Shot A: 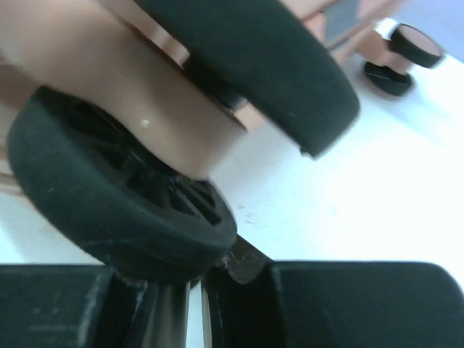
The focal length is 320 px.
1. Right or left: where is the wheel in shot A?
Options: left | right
right
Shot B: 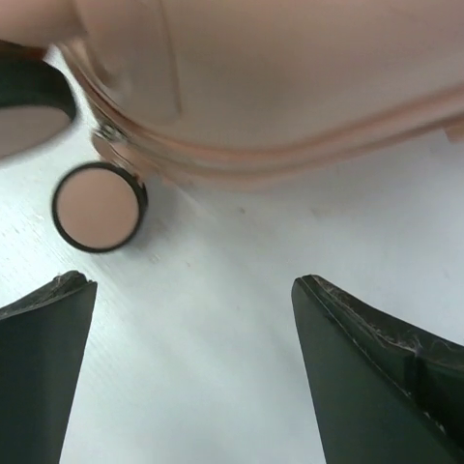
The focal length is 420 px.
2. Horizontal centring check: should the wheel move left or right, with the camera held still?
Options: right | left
right
